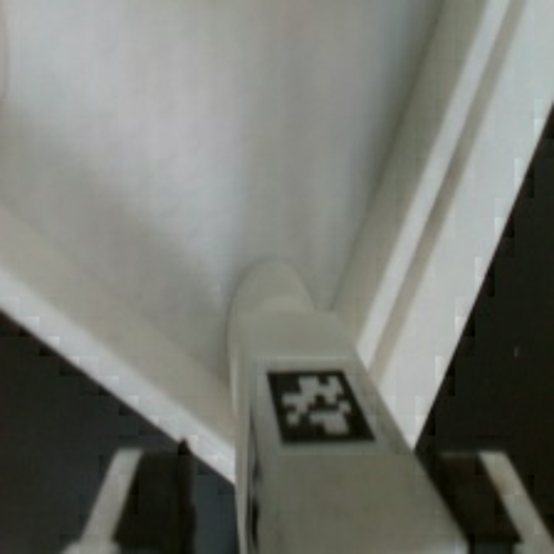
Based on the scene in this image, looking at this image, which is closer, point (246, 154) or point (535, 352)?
point (246, 154)

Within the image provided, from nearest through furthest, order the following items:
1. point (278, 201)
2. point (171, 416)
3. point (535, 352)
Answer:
1. point (171, 416)
2. point (278, 201)
3. point (535, 352)

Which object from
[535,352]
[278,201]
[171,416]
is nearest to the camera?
[171,416]

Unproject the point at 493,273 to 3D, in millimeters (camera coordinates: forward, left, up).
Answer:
(167, -90, 0)

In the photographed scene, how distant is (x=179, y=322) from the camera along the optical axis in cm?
14.4

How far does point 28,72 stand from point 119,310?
5.0 centimetres

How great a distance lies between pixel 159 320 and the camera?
0.468 ft

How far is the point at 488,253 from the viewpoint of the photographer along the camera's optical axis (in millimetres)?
132

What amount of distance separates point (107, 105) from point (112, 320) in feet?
0.130

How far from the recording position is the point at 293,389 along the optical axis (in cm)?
8.1

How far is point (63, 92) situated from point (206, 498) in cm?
10.0

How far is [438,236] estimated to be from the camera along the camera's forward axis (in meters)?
0.132

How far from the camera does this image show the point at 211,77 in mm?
132

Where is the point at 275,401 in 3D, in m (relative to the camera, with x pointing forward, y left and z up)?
(0.076, 0.001, -0.014)

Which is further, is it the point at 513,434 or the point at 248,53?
the point at 513,434

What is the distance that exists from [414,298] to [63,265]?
11.8 cm

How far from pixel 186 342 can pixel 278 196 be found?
46 millimetres

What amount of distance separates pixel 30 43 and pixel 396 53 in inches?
4.78

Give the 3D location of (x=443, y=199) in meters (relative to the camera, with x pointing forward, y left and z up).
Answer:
(0.131, -0.054, 0.014)

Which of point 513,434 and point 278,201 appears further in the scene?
point 513,434

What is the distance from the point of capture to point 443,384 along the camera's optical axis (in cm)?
17.2

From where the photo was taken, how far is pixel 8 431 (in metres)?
0.142

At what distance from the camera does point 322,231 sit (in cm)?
14.8
